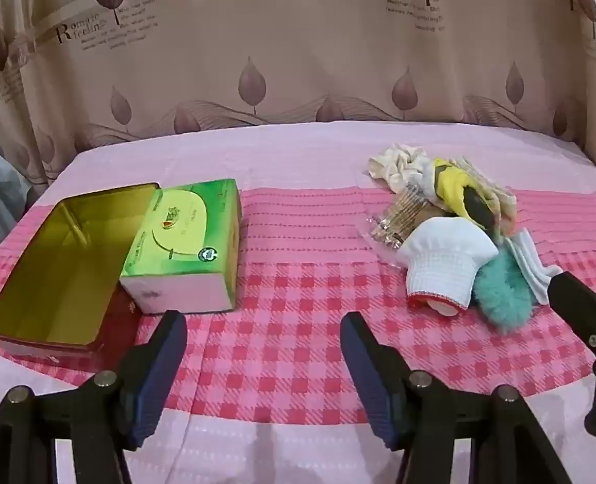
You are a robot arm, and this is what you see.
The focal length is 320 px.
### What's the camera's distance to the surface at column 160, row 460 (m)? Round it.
0.18

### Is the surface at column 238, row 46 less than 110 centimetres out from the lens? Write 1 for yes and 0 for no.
1

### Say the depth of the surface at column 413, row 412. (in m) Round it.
0.07

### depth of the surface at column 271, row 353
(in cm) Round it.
25

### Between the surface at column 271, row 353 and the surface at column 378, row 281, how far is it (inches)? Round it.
5

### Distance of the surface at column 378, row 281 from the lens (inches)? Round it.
12

